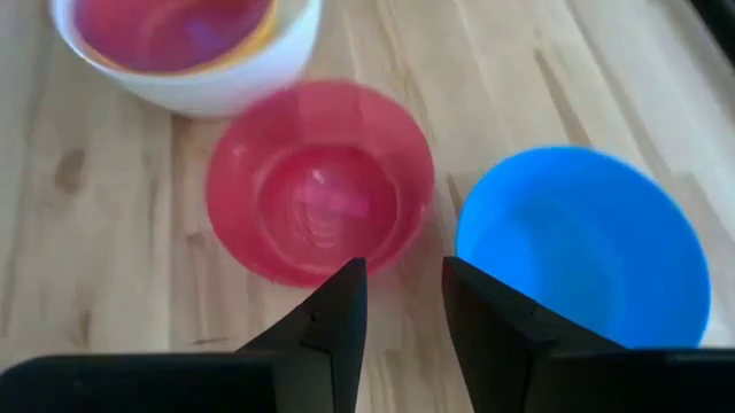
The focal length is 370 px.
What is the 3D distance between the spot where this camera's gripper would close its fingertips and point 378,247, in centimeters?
11.3

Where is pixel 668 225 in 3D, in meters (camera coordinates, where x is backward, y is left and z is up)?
(-0.186, -0.148, -0.009)

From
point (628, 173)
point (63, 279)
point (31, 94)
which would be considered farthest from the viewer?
point (31, 94)

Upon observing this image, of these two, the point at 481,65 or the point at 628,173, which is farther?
the point at 481,65

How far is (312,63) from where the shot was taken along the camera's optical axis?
273 mm

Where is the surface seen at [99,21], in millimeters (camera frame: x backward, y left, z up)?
(-232, 173, 117)

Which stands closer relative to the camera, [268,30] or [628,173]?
[628,173]

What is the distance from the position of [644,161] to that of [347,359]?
0.264 m

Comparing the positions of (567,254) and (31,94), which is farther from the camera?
(31,94)

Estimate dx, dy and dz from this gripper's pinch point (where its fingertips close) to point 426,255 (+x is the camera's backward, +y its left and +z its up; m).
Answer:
(-0.114, -0.021, -0.010)

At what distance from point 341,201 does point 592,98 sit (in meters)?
0.194

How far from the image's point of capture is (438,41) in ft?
0.925

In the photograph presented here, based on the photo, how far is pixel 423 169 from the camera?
204 millimetres

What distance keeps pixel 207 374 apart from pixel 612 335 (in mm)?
228

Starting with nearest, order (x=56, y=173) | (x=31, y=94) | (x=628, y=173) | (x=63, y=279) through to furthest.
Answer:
(x=628, y=173) < (x=63, y=279) < (x=56, y=173) < (x=31, y=94)

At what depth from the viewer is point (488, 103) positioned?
262 mm

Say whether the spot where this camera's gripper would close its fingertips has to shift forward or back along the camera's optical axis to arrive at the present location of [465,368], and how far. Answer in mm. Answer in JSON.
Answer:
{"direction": "back", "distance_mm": 23}

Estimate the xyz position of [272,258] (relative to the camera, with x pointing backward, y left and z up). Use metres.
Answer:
(-0.208, 0.057, -0.028)

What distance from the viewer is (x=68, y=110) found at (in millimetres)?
257

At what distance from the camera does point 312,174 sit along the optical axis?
0.238 meters

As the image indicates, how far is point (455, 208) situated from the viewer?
23.4 cm

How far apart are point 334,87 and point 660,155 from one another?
22.1cm

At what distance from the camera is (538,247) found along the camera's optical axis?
0.224 metres

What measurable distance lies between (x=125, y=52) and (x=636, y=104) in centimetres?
34.5

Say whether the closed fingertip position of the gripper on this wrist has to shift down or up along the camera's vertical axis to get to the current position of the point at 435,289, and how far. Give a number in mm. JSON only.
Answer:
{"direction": "down", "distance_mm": 29}

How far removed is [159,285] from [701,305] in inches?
11.00

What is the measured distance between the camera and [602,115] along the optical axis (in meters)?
0.260
